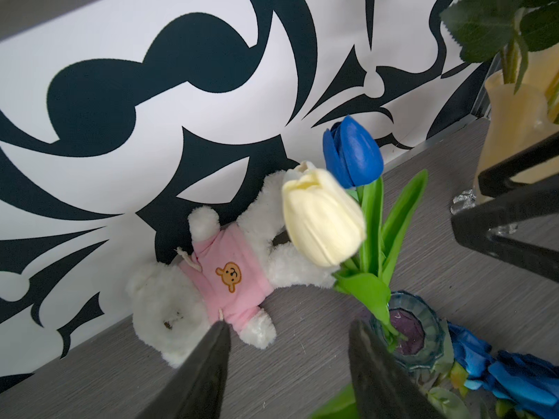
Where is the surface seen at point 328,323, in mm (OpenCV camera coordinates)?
(75, 159, 353)

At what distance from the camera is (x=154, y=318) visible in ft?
1.03

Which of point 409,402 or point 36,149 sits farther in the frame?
point 36,149

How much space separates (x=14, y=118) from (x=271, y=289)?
0.33 metres

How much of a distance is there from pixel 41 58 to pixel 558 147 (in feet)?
1.20

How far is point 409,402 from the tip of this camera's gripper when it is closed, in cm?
4.9

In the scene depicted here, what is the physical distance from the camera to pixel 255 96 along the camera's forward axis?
29.9 cm

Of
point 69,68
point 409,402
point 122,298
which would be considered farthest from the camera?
point 122,298

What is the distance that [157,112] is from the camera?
26.3 centimetres

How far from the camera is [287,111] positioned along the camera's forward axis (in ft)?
1.09

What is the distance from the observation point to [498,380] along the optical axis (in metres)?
0.24

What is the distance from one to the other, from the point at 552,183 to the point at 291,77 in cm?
28.5

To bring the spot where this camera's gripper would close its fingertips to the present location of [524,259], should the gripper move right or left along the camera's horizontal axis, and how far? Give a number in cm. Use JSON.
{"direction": "right", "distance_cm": 10.1}

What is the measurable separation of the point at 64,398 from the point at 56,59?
18.24 inches

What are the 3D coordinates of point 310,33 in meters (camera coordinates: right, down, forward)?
(0.038, -0.202, 0.278)

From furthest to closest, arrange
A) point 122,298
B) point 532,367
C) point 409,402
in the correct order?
point 122,298 → point 532,367 → point 409,402

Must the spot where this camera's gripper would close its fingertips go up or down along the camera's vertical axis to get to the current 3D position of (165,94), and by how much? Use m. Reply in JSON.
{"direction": "up", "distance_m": 0.166}

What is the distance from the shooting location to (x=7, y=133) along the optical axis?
221 mm

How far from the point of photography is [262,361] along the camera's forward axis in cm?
34.6

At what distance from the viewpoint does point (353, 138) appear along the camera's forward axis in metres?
0.13

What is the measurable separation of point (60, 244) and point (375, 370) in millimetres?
398

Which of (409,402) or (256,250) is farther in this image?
(256,250)

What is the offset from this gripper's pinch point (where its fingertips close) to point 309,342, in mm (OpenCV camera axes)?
(41, 133, 249)

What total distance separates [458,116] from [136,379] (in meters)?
0.80

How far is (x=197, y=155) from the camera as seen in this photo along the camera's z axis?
318mm

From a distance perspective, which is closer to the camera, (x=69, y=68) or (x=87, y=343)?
(x=69, y=68)

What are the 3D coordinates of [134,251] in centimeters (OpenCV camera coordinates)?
(-22.5, 6.1, 37.2)
